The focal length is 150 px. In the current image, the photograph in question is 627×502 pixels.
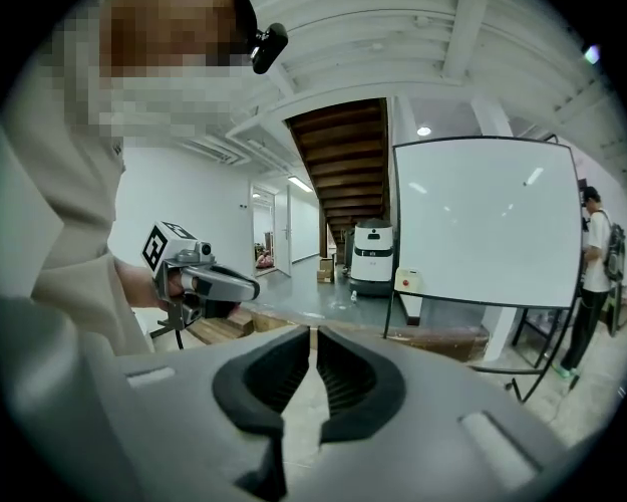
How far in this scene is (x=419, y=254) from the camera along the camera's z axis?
74.3cm

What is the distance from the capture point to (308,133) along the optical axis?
186.5 centimetres

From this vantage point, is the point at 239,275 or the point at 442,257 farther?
the point at 442,257

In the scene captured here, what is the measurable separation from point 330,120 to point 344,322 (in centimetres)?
244.3

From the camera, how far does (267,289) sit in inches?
95.44

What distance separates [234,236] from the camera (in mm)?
2596

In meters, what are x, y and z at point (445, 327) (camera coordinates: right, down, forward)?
(1.288, 0.746, 1.100)

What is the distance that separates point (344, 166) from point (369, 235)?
3.942 ft

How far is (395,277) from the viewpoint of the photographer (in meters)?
0.754

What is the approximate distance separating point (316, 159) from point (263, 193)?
1.967 metres

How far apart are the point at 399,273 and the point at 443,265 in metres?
0.253

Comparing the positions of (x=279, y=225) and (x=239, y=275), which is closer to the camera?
(x=239, y=275)

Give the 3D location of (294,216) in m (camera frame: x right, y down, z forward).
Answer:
(-0.541, -0.986, 4.220)

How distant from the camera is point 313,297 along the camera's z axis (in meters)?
2.085

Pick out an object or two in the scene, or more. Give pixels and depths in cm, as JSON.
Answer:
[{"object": "eraser", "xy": [408, 280], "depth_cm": 69.9}]

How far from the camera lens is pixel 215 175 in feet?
6.988

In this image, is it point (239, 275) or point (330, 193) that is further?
point (330, 193)

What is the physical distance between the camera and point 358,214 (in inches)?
120.76
